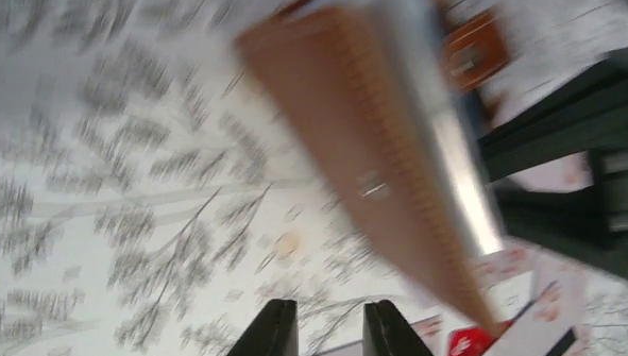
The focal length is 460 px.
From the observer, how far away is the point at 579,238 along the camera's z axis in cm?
15.5

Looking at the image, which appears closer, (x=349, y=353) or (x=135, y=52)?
(x=135, y=52)

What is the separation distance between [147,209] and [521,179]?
19.4 centimetres

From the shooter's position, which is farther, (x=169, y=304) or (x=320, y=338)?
(x=320, y=338)

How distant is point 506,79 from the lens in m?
0.236

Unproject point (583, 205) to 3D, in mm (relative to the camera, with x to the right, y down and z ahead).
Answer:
(98, 10, 165)

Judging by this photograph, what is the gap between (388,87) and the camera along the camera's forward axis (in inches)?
4.69

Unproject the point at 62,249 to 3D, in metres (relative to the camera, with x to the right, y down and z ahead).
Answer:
(-0.081, 0.023, 0.151)

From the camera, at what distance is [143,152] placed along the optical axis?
158mm

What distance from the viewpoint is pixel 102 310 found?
16.0 centimetres

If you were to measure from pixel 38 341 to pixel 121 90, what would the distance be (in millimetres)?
86

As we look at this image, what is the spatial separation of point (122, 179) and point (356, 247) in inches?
4.01

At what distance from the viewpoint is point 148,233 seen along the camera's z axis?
0.163 meters

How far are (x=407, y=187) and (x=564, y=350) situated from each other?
23.6 cm

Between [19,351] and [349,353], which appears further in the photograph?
[349,353]

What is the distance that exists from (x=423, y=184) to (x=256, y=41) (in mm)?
74

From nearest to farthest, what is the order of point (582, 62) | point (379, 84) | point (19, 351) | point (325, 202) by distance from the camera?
point (379, 84) < point (19, 351) < point (325, 202) < point (582, 62)

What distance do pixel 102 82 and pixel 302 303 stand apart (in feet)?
0.381

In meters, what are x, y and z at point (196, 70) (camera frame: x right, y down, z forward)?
(-0.041, -0.038, 0.161)

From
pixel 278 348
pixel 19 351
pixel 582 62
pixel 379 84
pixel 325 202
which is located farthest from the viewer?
pixel 582 62

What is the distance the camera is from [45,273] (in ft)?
0.490

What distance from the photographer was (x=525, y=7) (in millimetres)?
235

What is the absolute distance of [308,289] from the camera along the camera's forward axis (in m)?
0.198
